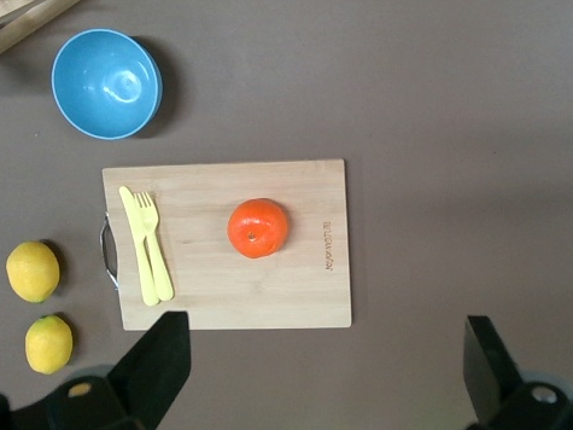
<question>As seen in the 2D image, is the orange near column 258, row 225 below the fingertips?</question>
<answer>no</answer>
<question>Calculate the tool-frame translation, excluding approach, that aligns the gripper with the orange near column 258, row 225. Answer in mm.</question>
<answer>left by 112 millimeters; down by 49 millimeters</answer>
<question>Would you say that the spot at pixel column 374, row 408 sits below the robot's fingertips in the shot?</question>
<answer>yes</answer>
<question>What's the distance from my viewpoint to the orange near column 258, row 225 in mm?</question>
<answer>579 millimeters</answer>
